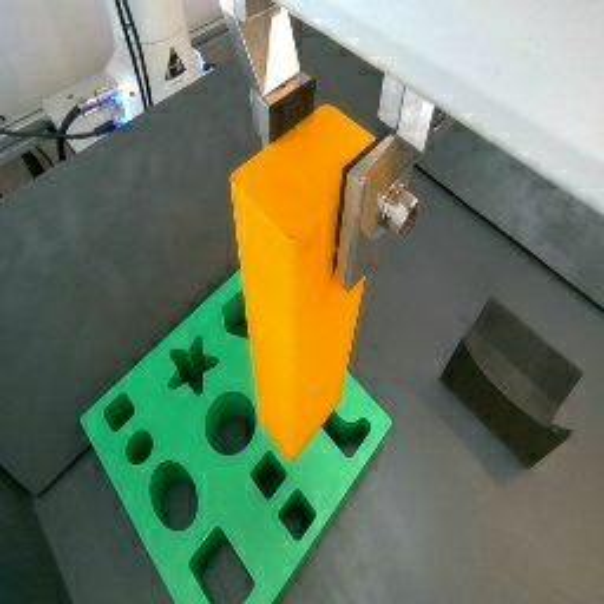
[request] How far does the camera sit from pixel 140,267?
[reply] 0.434 meters.
[request] How much distance separates the camera from pixel 60,263?
[reply] 0.384 meters.
[request] Estimate the extra distance from the camera to pixel 109,529 compared with pixel 293,138.
[reply] 0.243 meters.
[request] Measure pixel 60,185 to pixel 480,586, straight line.
[reply] 0.523 meters.
